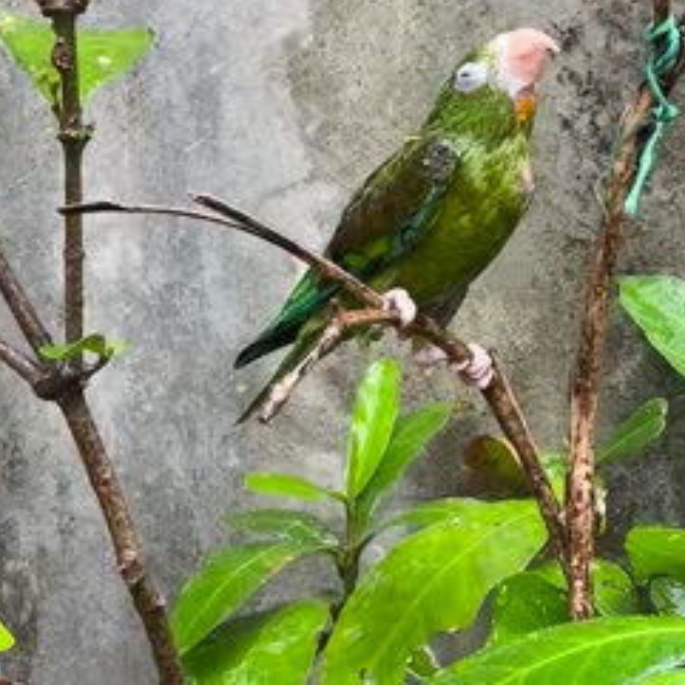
Prompt: Work out how far the vertical branch at [69, 140] is from the teal plastic tie at [663, 106]. In m, please. No need to be exact. Just the number.
Response: 0.20

Prompt: Please report the distance between the lens and the green parrot at [430, 203]. In m, please. No need to be exact. Just the number.
Response: 0.94

Prompt: How far away does the vertical branch at [69, 140] sit from the point where this was shot, in m? No need to be exact. Just the number.
Response: 0.82

Prompt: What is the depth value of the thin twig at [373, 314], in m? No need to be exact. Just the number.
Response: 0.81

